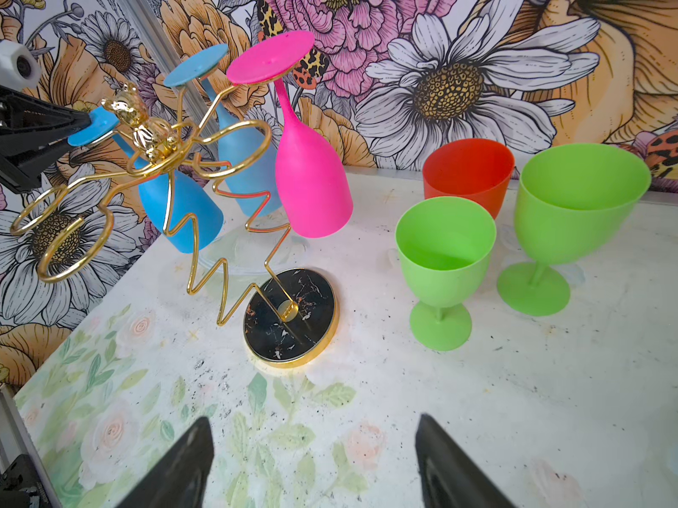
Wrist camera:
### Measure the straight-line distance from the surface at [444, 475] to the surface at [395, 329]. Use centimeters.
The surface at [444, 475] and the surface at [395, 329] sit about 33.3 centimeters from each other.

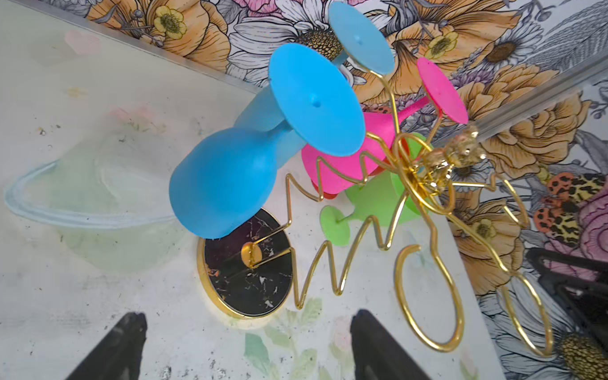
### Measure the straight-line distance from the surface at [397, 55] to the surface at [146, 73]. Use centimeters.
The surface at [397, 55] and the surface at [146, 73] sit about 50.4 centimeters from each other.

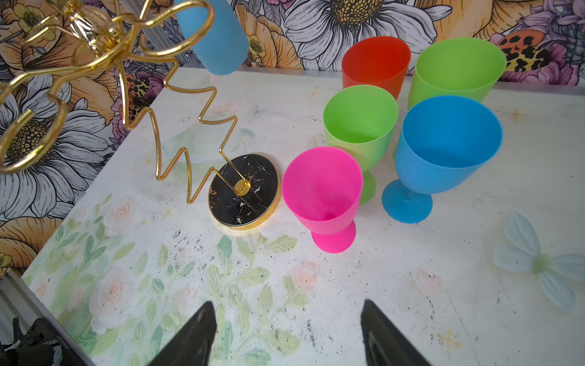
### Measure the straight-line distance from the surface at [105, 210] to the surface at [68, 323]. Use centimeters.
The surface at [105, 210] and the surface at [68, 323] sit about 23.1 centimeters from each other.

